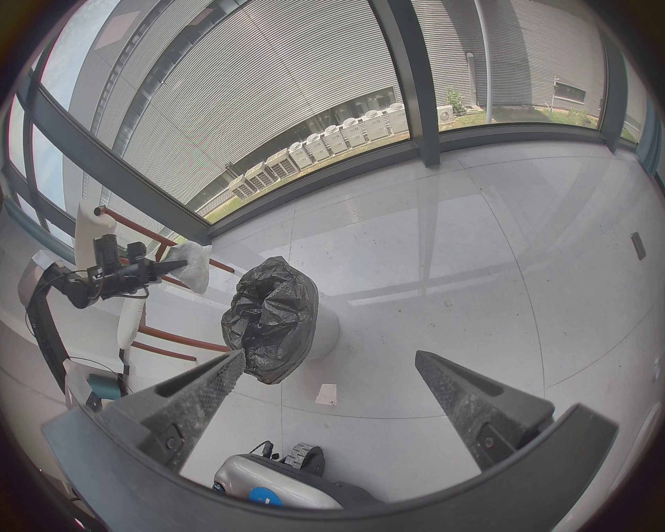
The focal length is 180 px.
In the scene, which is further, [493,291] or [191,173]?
[191,173]

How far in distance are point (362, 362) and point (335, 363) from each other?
8.2 cm

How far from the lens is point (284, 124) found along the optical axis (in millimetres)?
623

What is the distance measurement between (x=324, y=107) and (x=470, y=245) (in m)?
0.729

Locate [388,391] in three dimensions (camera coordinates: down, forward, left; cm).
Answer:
(33.4, 41.3, -15.3)

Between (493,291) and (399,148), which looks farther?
(399,148)

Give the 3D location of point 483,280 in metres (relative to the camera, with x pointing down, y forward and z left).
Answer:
(0.037, 0.412, -0.426)

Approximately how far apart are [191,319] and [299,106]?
1289mm

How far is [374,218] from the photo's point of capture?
0.651 meters

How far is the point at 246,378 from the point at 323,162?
102.5cm

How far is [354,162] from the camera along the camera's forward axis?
764 millimetres

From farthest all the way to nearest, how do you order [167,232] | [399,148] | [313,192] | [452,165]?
1. [167,232]
2. [313,192]
3. [399,148]
4. [452,165]

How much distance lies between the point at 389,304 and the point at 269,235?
667 mm

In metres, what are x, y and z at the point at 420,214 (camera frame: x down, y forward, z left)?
(-0.183, 0.574, -0.309)

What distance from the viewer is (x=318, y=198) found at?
2.735 ft

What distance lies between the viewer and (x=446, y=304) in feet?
1.438

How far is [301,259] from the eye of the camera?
2.376 feet

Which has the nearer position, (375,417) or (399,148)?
(375,417)

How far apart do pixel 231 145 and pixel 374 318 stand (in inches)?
37.06

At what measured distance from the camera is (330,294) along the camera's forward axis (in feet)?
1.989

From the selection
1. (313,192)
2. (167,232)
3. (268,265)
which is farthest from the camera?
(167,232)

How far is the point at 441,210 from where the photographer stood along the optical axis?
0.547m

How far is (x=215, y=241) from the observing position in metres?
1.150
